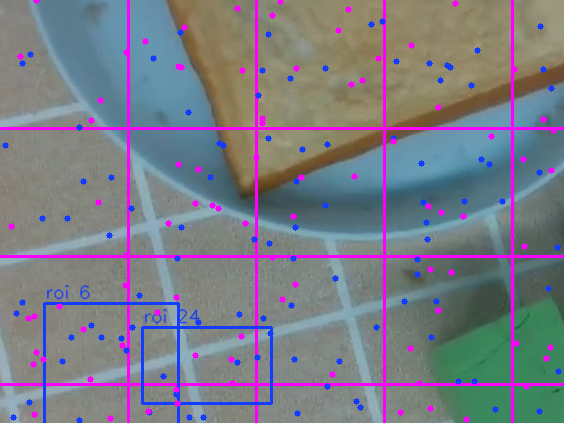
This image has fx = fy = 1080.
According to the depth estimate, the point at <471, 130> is 32.5 cm from the camera.
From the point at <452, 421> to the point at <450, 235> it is 5.5 cm.
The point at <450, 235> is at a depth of 32.0 cm.
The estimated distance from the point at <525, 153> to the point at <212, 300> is 10.2 cm.
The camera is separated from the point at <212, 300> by 32.0 cm.
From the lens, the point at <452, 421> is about 30.7 cm away.
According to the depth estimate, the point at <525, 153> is 32.1 cm from the camera.
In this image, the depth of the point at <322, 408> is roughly 31.0 cm.
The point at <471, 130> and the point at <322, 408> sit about 9.5 cm from each other.
